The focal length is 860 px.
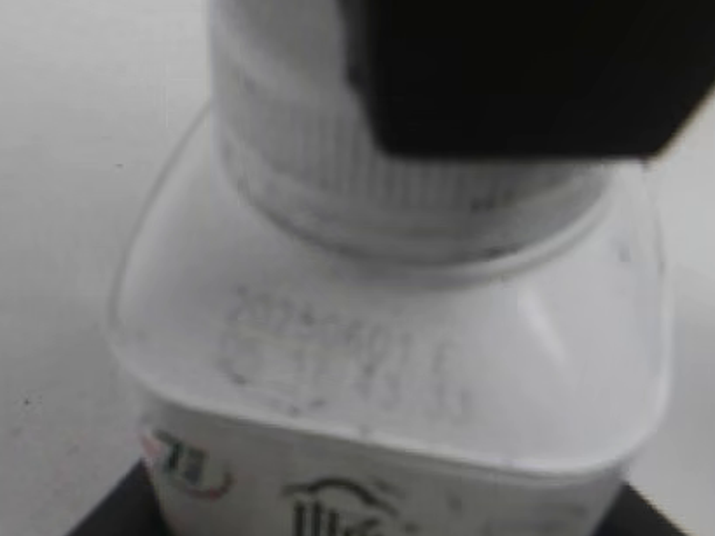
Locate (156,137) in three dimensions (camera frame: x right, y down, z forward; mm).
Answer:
(-55, -36, 235)

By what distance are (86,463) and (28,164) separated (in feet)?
0.305

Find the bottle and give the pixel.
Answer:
(383, 397)

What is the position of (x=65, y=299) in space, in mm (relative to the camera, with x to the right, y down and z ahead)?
(-67, 7, 198)

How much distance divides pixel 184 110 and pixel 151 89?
0.56 inches

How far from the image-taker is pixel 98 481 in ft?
0.553

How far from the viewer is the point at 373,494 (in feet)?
0.248

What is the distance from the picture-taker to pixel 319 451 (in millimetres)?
73

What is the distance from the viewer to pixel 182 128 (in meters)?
0.238

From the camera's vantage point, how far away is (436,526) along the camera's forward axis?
0.077 m

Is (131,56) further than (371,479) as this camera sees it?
Yes

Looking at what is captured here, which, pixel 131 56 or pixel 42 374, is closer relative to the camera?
pixel 42 374

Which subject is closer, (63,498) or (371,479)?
(371,479)

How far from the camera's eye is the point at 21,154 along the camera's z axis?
23.0 cm

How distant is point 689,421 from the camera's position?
7.02 inches

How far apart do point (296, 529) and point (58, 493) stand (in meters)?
0.102

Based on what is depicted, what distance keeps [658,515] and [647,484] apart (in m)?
0.076

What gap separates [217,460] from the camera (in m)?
0.077
